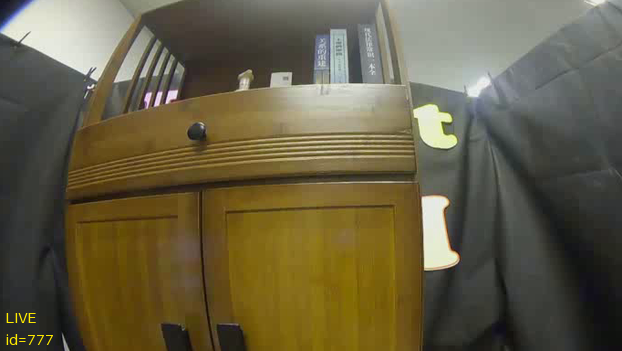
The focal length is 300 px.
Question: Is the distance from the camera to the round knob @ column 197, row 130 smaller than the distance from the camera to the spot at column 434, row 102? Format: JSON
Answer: {"result": true}

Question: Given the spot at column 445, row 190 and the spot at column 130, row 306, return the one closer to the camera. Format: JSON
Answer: {"result": "spot at column 130, row 306"}

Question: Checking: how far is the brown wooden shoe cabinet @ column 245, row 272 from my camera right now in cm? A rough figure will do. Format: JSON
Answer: {"result_cm": 33}

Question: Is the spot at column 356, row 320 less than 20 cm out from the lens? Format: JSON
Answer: {"result": false}

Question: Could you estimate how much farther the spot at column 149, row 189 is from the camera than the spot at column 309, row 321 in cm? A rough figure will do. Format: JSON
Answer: {"result_cm": 6}

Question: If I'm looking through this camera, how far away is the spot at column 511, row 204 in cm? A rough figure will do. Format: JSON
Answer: {"result_cm": 86}

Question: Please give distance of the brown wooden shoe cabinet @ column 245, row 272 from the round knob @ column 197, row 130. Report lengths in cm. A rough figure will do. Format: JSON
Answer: {"result_cm": 22}

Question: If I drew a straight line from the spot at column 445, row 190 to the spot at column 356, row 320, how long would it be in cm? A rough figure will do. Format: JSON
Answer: {"result_cm": 91}

